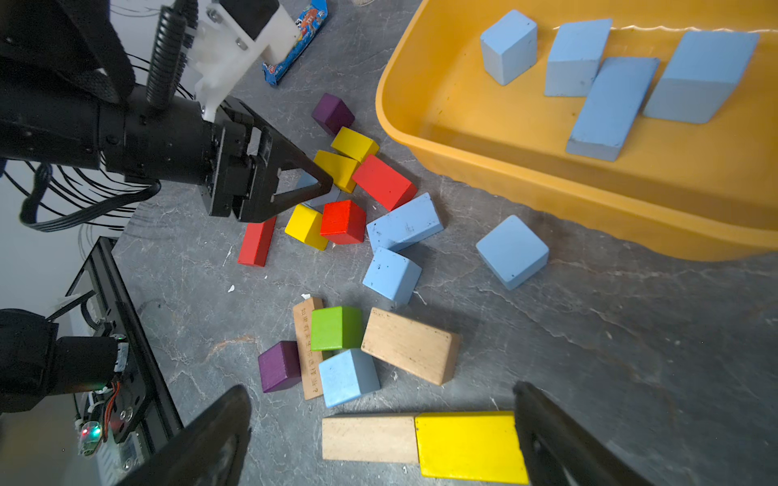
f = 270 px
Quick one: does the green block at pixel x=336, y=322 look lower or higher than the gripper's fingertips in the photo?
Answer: In the photo, the green block at pixel x=336, y=322 appears higher than the gripper's fingertips.
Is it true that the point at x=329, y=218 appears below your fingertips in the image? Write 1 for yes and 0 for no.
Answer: 0.
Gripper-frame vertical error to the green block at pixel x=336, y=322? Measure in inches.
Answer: The TCP, moving up or down in the gripper frame to center on the green block at pixel x=336, y=322, needs to go 2.2 inches down.
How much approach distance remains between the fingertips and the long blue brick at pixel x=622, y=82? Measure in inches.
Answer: The long blue brick at pixel x=622, y=82 is 5.3 inches ahead.
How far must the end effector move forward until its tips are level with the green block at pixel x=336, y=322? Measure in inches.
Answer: Roughly 3.8 inches ahead of the tips.
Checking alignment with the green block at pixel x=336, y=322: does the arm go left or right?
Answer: left
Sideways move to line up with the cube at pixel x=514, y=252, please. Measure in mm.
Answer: I'd say 79 millimeters right.
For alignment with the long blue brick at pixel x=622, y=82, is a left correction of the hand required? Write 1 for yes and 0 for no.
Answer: 0
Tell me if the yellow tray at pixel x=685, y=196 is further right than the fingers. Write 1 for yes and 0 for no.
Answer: 1
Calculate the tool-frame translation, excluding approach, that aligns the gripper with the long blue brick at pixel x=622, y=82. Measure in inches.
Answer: The alignment correction needed for the long blue brick at pixel x=622, y=82 in the gripper frame is 6.0 inches right and 3.8 inches up.
